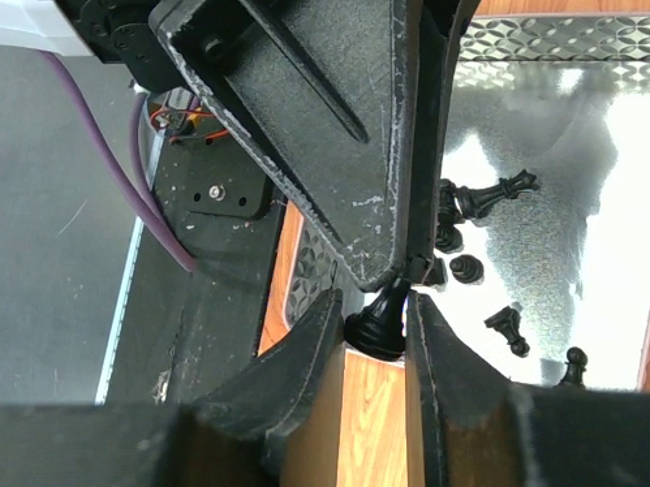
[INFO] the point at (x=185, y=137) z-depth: 41.0cm
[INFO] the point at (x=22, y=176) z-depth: 51.1cm
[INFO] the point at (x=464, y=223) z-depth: 30.0cm
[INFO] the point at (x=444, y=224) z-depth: 30.0cm
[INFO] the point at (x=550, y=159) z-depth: 28.2cm
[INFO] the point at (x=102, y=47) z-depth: 29.2cm
